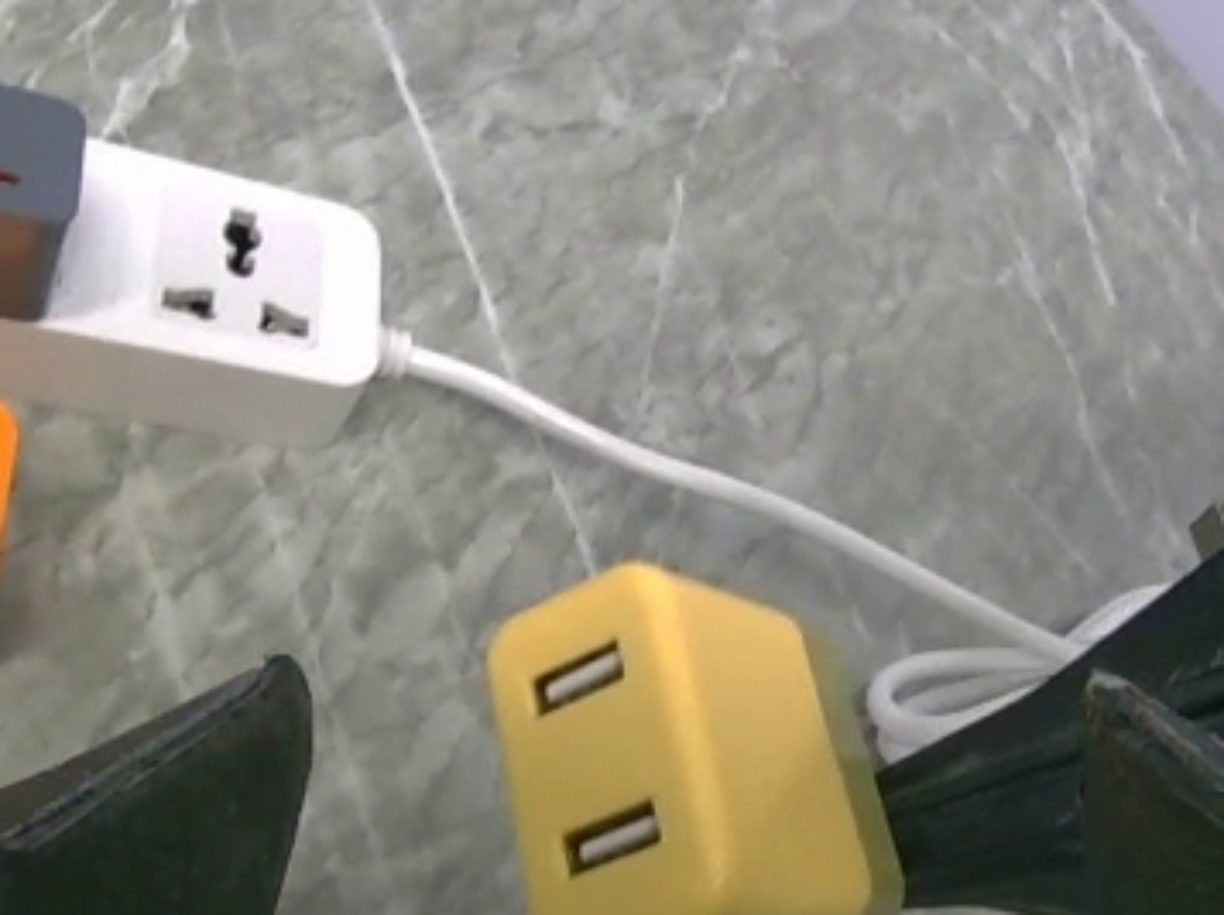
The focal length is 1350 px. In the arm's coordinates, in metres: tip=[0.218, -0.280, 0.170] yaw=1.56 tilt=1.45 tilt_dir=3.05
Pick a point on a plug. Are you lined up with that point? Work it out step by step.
Plug: pixel (680, 762)
Going straight down, the gripper lands at: (689, 705)
Error right in the picture ≈ -0.005 m
Error up in the picture ≈ -0.010 m
Picture right, in the arm's axes = (cos(yaw), sin(yaw)) = (cos(1.56), sin(1.56)) = (0.011, 1.000)
Picture up, in the arm's axes = (-sin(yaw), cos(yaw)) = (-1.000, 0.011)
Move = error right · picture right + error up · picture up = -0.005 · (0.011, 1.000) + (-0.010) · (-1.000, 0.011) = (0.010, -0.005) m
New position = tip + move = (0.218, -0.280) + (0.010, -0.005) = (0.228, -0.285) m
Distance to move = √(0.010² + (-0.005)²) = 0.011 m
Lined up (within 0.02 m)? 0.011 < 0.02, so yes
